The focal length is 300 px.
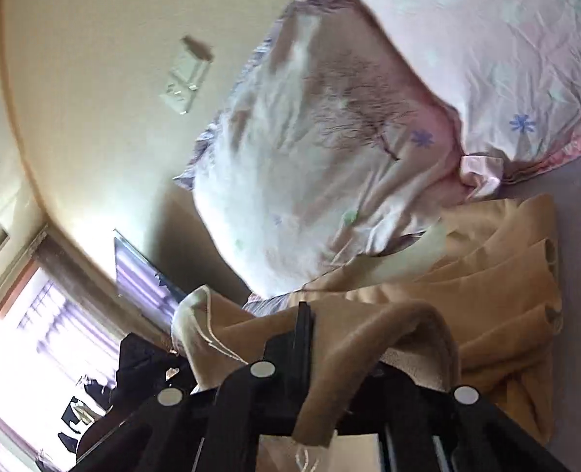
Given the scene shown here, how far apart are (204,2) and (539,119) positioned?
55.2 centimetres

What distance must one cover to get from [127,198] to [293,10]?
3.456 feet

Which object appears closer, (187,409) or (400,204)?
(187,409)

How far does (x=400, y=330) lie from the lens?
0.083 m

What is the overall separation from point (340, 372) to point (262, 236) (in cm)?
42.4

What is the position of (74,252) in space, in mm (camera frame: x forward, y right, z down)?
(2957, -2647, 189)

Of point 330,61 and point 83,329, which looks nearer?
point 330,61

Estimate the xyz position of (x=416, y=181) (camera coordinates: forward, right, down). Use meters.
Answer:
(0.323, 0.146, -0.064)

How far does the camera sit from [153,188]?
3.081 feet

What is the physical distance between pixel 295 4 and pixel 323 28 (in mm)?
57

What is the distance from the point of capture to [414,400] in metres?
0.065

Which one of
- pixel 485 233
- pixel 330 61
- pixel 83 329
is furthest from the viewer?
pixel 83 329

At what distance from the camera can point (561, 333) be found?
13.2 centimetres

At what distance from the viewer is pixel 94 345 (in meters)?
3.406

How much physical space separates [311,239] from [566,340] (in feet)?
1.150

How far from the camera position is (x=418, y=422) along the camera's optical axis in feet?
0.187

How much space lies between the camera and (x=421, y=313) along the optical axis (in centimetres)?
8.8

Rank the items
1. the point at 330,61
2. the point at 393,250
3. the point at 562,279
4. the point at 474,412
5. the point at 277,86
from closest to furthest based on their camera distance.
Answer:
the point at 474,412
the point at 562,279
the point at 330,61
the point at 277,86
the point at 393,250

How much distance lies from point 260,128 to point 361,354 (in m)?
0.366

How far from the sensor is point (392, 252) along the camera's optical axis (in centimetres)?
39.4

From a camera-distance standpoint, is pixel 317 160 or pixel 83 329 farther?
pixel 83 329

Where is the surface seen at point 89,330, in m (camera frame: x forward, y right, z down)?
(3.224, -2.729, 1.239)

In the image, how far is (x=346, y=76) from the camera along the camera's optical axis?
304 mm
